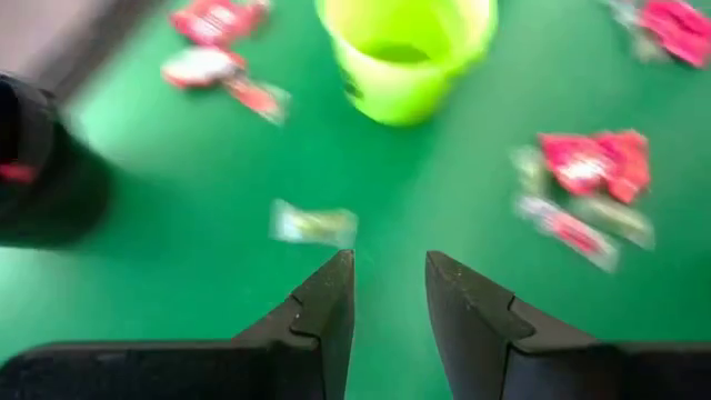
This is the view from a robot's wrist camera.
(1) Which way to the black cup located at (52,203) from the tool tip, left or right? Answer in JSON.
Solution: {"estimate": "left"}
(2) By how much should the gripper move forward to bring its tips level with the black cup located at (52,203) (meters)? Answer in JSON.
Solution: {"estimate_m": 0.176}
